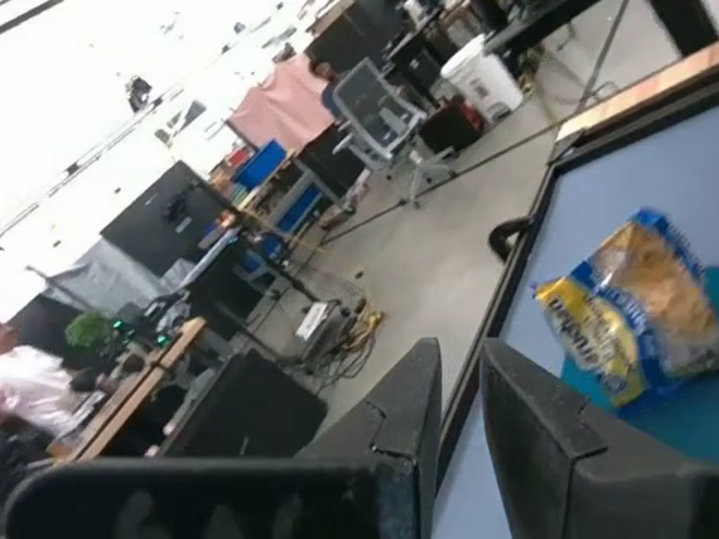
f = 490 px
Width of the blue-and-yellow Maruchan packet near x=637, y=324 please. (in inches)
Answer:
It measures about 4.4 in.
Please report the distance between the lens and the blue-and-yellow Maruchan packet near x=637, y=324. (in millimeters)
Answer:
About 358 mm from the camera.
